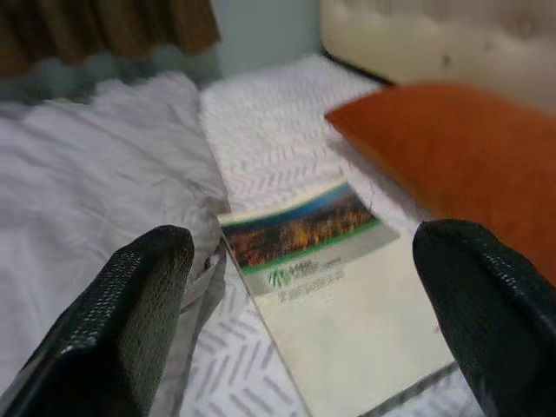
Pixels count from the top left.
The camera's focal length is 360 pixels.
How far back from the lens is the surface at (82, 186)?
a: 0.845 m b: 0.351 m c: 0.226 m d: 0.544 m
d
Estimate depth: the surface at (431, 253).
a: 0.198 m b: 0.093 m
b
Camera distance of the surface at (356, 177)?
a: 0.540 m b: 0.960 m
a
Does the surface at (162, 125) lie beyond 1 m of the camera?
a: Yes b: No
b
